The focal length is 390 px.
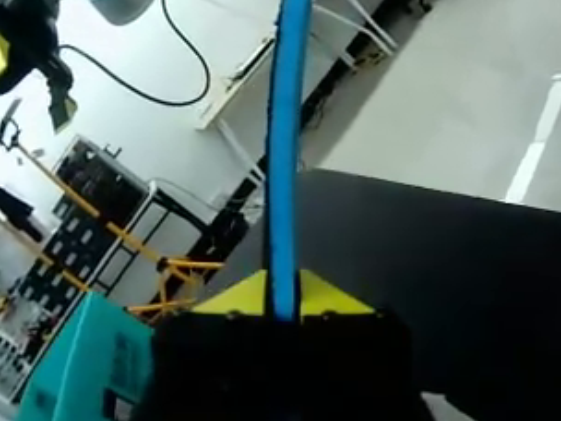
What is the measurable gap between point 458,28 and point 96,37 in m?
2.625

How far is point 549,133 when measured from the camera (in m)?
1.132

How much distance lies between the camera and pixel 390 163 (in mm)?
1935

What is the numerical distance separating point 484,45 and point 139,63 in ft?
7.938

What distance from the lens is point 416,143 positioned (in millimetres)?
1840

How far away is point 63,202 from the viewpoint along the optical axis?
2.527m

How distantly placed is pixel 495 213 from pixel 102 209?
2620 mm

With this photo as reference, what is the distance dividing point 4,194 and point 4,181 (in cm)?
63.5

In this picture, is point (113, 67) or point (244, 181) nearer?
point (113, 67)

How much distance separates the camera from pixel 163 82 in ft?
9.147

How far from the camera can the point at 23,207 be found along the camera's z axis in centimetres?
216.9

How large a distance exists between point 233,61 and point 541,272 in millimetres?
3005

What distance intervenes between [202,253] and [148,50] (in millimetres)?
1646

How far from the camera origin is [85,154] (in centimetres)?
243.6

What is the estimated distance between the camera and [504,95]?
4.731 feet

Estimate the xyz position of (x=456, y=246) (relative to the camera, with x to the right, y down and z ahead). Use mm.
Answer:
(144, 34, 297)

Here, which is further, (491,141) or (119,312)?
(491,141)

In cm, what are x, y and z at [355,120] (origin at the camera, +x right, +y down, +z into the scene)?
(50.8, -59.6, 254.6)

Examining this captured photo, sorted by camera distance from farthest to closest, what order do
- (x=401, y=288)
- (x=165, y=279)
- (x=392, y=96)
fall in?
1. (x=165, y=279)
2. (x=392, y=96)
3. (x=401, y=288)

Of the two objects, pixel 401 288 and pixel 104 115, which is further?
pixel 104 115

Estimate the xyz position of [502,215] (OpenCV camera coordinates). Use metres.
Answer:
(0.175, 0.011, 0.273)

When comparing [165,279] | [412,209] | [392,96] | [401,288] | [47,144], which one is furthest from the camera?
[165,279]

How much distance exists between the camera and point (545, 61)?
4.262ft
